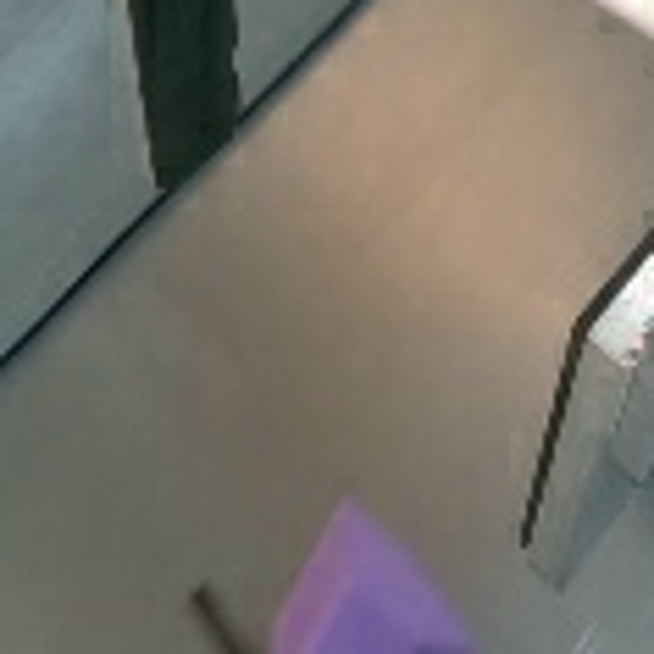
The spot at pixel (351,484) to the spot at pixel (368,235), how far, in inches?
4.0
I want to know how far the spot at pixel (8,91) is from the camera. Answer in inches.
16.5
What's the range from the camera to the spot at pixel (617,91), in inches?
18.0
